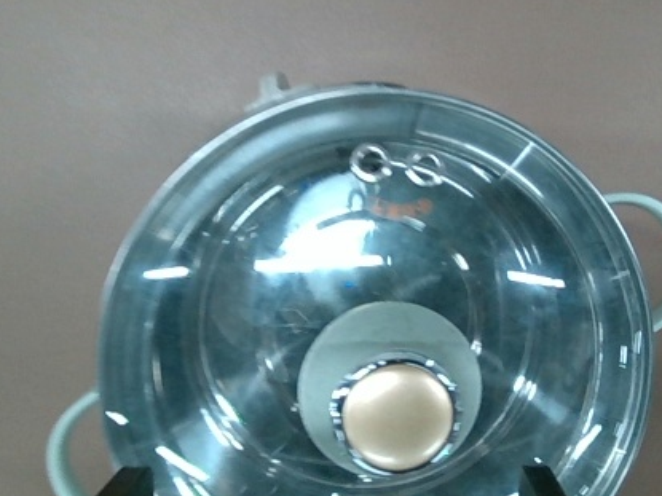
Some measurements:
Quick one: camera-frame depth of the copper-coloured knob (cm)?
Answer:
Approximately 21.4 centimetres.
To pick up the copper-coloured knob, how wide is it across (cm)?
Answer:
Approximately 3.8 centimetres.
